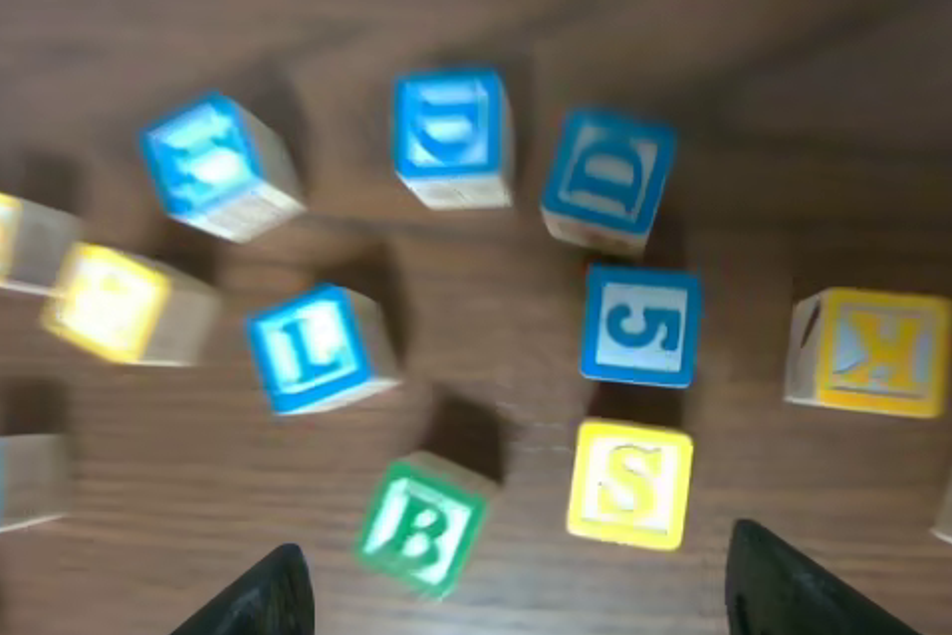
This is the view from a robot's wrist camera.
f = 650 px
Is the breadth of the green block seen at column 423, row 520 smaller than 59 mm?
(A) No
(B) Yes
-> (B)
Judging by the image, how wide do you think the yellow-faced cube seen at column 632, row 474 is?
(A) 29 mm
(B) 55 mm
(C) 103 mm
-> (A)
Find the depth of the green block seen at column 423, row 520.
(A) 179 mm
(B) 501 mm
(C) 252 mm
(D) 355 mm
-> (A)
